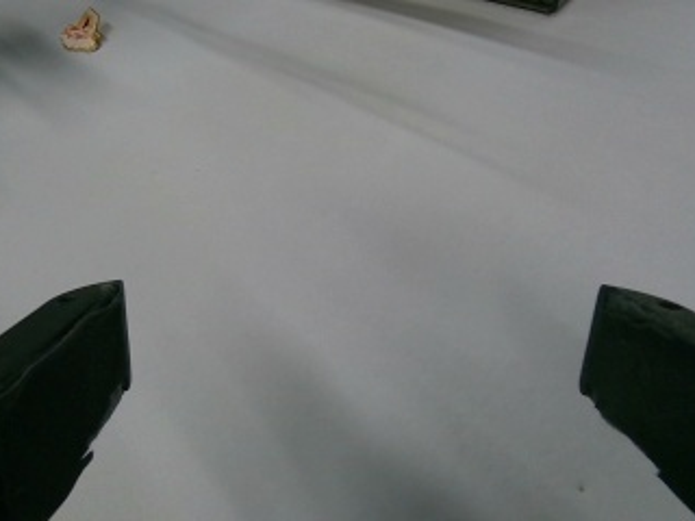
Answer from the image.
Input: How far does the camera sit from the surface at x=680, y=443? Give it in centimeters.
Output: Maybe 7.0cm.
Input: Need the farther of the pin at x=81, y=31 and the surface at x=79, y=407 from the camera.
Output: The pin at x=81, y=31, I'd say.
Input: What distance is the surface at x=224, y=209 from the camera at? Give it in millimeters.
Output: Estimated at 198mm.
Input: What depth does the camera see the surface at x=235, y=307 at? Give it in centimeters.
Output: About 17.0cm from the camera.
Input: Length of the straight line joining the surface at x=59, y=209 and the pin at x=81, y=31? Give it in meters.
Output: roughly 0.156m
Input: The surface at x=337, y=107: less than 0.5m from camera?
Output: Yep.
